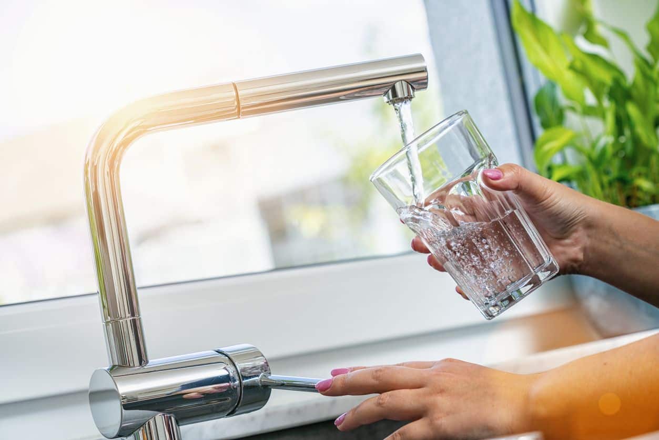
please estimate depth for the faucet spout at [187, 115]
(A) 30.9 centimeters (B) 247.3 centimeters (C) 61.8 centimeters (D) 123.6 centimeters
(C) 61.8 centimeters
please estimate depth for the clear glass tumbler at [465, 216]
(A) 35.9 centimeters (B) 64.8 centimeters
(B) 64.8 centimeters
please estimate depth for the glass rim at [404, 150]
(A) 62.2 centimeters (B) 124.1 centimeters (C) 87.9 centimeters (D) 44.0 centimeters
(A) 62.2 centimeters
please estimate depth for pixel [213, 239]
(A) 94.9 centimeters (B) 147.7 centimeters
(A) 94.9 centimeters
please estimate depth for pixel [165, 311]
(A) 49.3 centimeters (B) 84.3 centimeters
(B) 84.3 centimeters
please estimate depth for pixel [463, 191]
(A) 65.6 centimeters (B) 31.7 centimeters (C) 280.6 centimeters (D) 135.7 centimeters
(A) 65.6 centimeters
